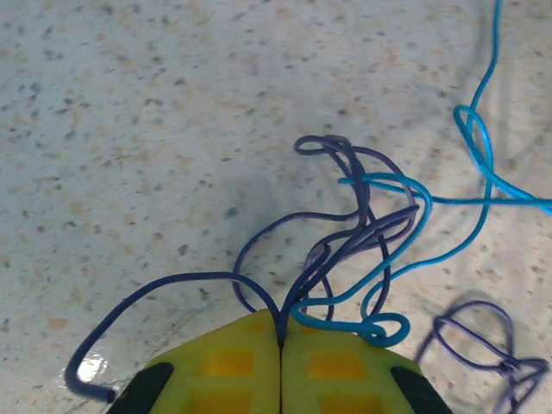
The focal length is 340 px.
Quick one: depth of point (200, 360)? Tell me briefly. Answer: Point (200, 360) sits 0.067 meters from the camera.
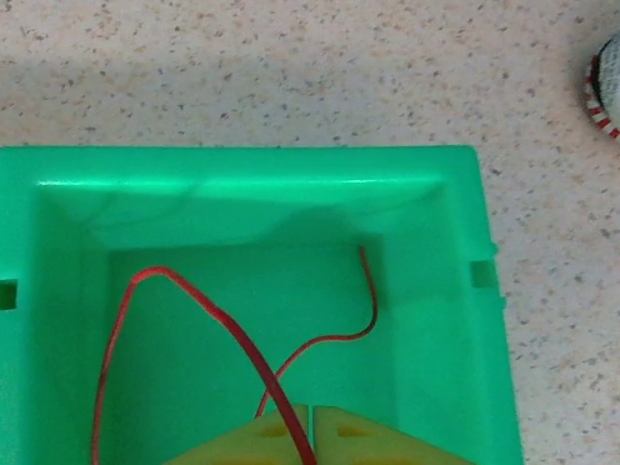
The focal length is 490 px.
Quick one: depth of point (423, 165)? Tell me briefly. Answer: Point (423, 165) sits 0.127 meters from the camera.
